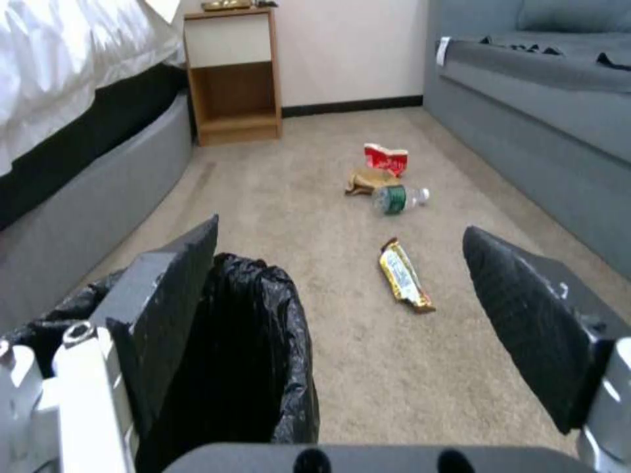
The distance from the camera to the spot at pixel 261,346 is 12 in.
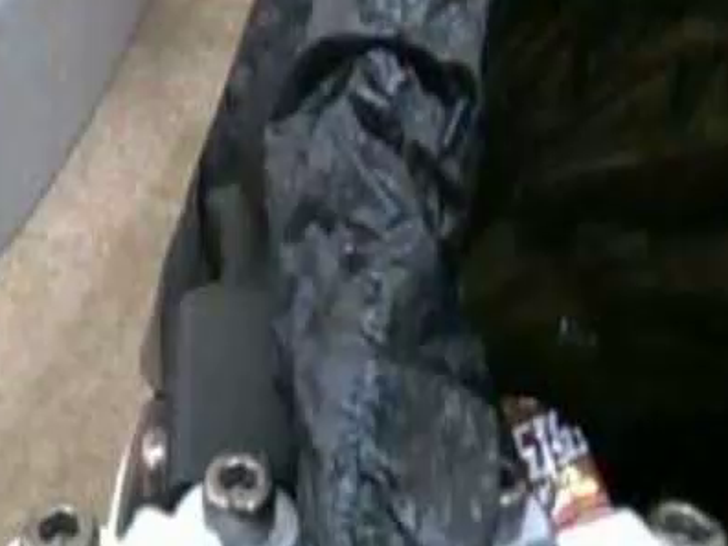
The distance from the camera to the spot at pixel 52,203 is 29 in.
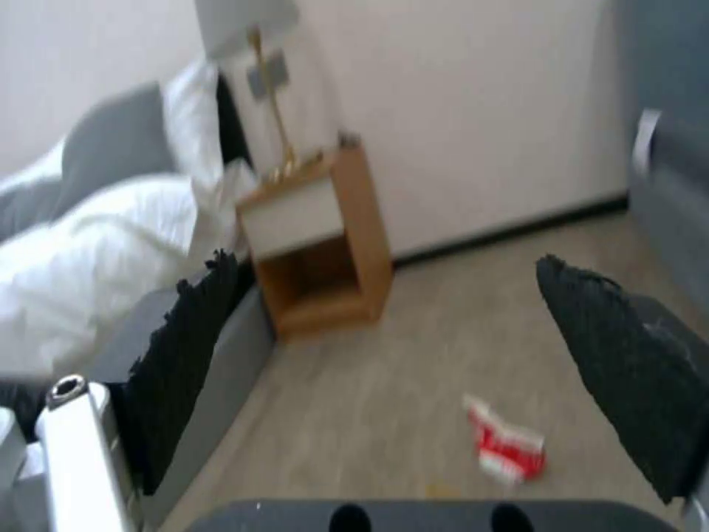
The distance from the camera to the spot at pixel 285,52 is 54 in.
